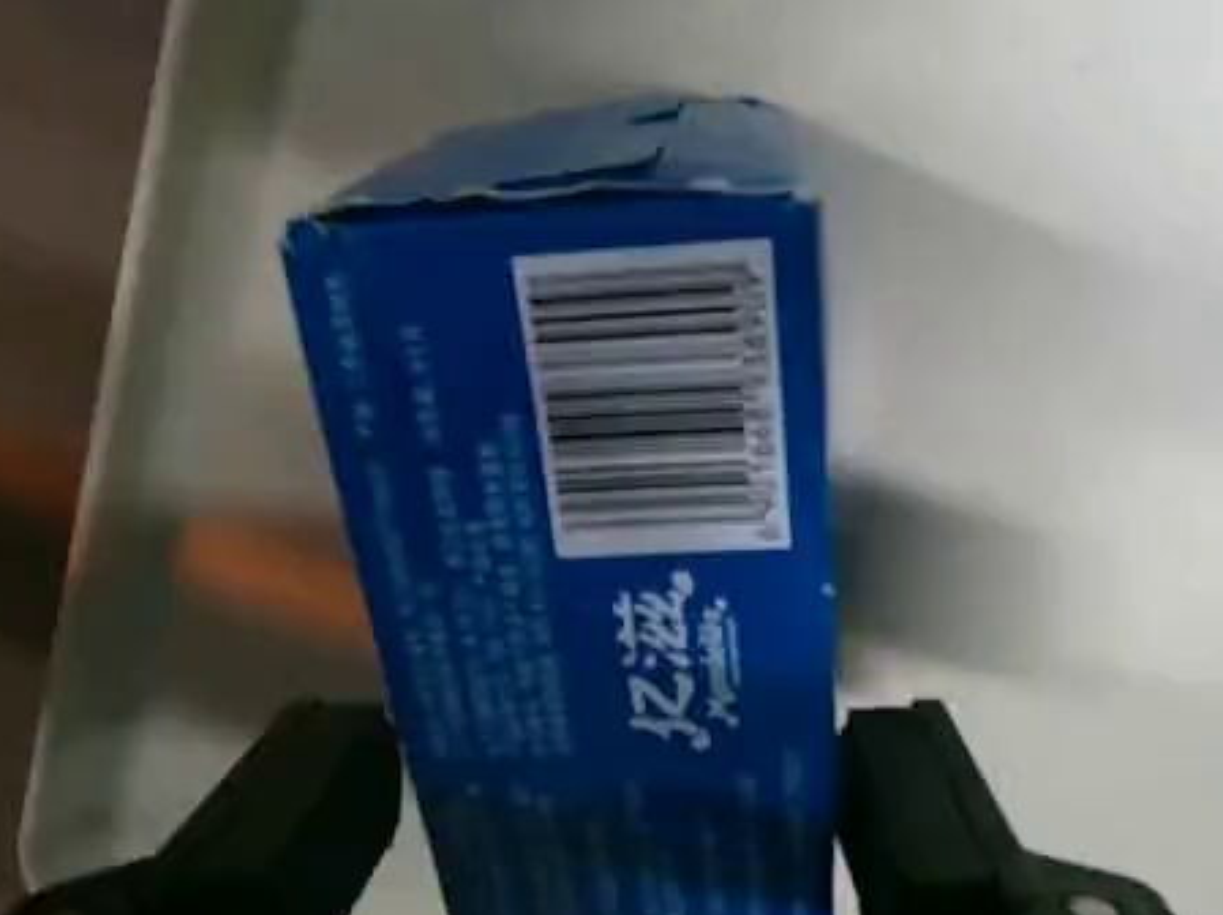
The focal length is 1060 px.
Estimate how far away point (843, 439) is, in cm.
17.3
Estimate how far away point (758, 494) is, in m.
0.110
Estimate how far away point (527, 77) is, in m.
0.155
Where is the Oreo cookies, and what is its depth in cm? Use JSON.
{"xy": [584, 633], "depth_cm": 11.8}
